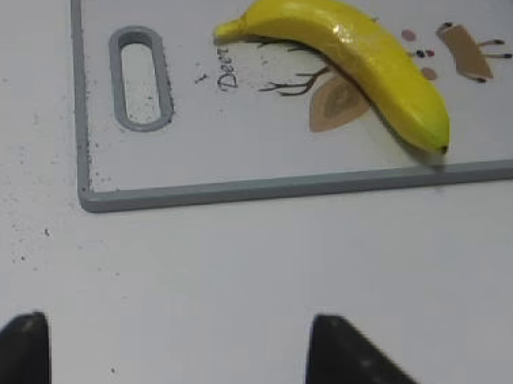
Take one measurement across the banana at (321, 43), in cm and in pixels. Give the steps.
True span ≈ 16.1 cm
Opposite edges: (251, 6), (445, 109)
Span in the image = √((445 − 251)² + (109 − 6)²) = 220 px
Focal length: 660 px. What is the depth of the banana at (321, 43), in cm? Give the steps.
Depth = focal length × true span ÷ span in the image = 660 × 16.1 ÷ 220 = 48.3 cm
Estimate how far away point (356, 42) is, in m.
0.464
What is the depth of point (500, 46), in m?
0.504
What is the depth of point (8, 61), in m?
0.516
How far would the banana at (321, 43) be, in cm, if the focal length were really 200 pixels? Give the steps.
Depth = focal length × true span ÷ span in the image = 200 × 16.1 ÷ 220 = 14.6 cm
